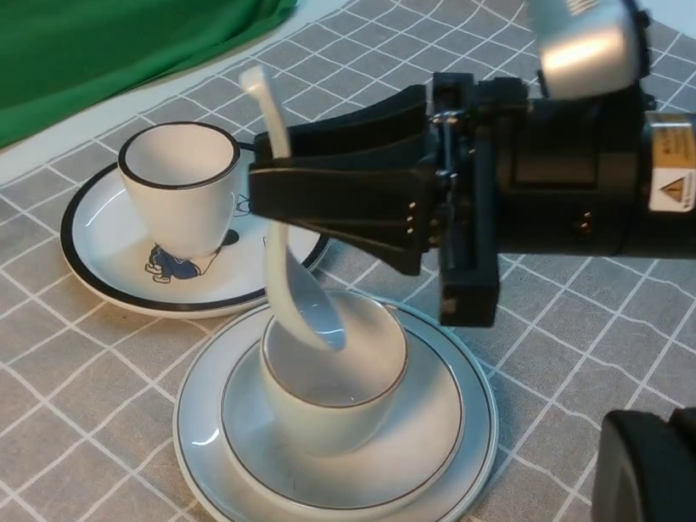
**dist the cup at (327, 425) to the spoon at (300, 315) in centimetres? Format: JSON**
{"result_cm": 6.6}

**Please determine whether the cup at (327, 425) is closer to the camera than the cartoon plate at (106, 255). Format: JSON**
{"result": true}

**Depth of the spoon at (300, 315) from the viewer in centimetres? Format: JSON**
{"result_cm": 33.5}

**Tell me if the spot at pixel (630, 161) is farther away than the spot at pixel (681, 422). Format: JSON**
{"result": true}

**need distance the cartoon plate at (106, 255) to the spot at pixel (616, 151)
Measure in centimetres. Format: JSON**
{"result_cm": 37.4}

